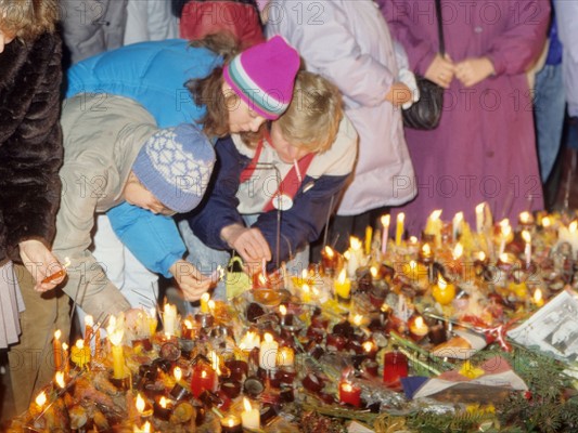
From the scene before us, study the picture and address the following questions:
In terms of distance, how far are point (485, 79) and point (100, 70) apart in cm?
202

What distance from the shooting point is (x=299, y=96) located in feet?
12.2

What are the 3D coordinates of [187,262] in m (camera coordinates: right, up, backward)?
(-0.39, -0.18, -3.69)

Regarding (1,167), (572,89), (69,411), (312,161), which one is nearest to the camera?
(69,411)

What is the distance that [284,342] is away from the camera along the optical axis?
3.10 m

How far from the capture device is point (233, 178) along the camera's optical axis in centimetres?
401

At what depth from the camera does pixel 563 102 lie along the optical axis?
5.59 metres

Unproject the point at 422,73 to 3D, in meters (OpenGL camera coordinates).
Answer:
(0.65, 0.70, -4.65)

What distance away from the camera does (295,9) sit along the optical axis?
421 cm

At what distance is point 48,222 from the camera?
318 centimetres

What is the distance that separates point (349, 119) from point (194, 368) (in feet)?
6.40

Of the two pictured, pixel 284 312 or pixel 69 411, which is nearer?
pixel 69 411

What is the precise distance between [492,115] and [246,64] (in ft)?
5.54

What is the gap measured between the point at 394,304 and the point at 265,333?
0.60 m

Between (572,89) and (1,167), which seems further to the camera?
(572,89)

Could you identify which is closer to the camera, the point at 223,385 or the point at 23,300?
the point at 223,385

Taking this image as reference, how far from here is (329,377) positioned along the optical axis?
2.97 m

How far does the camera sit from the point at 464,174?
480cm

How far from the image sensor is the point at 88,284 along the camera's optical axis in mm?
3378

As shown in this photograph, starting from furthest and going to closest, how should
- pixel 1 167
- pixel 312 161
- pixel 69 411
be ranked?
pixel 312 161 > pixel 1 167 > pixel 69 411

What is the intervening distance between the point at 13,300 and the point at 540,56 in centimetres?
330

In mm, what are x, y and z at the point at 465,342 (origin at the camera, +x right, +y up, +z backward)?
(591, -423, -3204)

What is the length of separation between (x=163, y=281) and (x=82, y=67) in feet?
3.41
